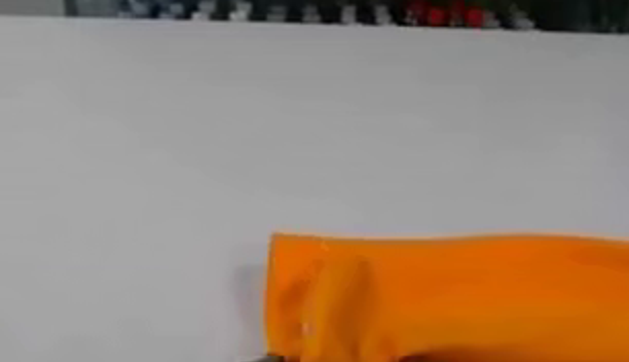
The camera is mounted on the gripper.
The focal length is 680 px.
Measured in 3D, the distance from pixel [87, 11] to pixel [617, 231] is 44.1 in.
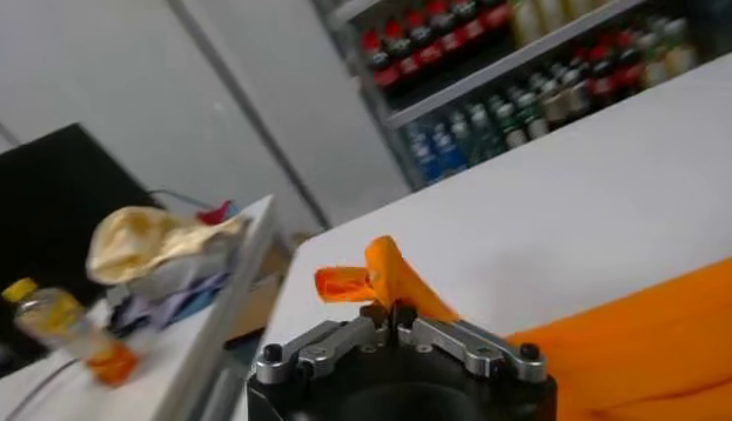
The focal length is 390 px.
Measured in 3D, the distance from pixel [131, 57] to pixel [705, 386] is 85.5 in.
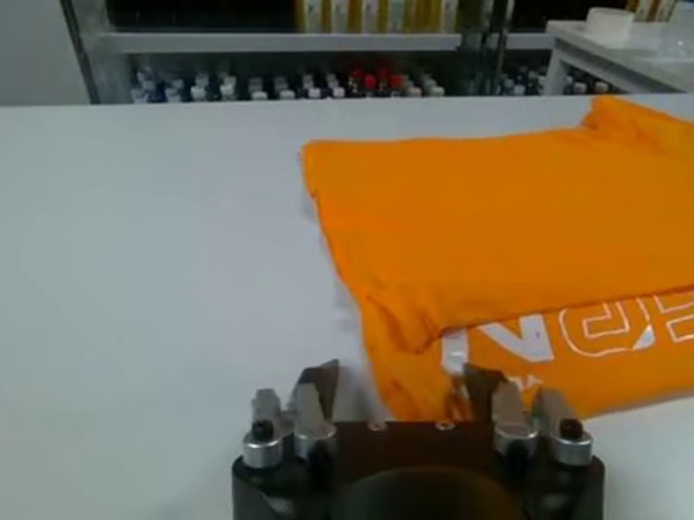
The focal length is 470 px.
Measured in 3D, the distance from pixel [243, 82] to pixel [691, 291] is 50.1 in.
